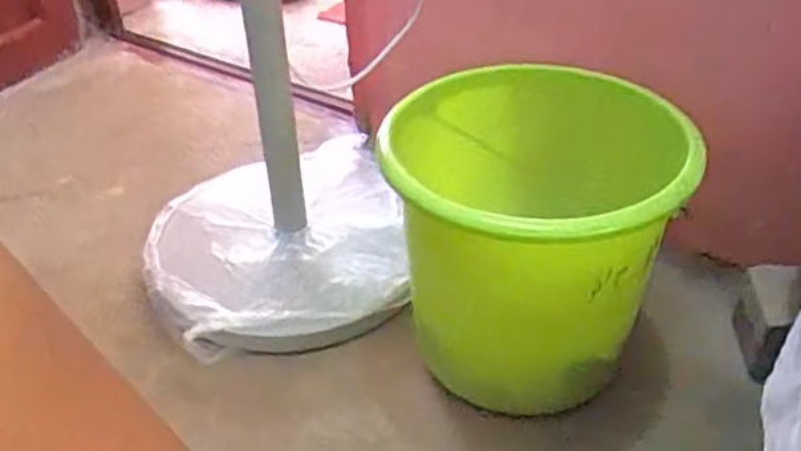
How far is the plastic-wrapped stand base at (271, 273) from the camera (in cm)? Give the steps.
Opposite edges: (147, 295), (402, 213)
Physical span ≈ 38.5 cm
Apparent span = sqrt((402 - 147)^2 + (295 - 213)^2) = 268 px
Focal length ≈ 780 px
Depth = focal length * physical span / apparent span = 780 * 38.5 / 268 = 112.1 cm
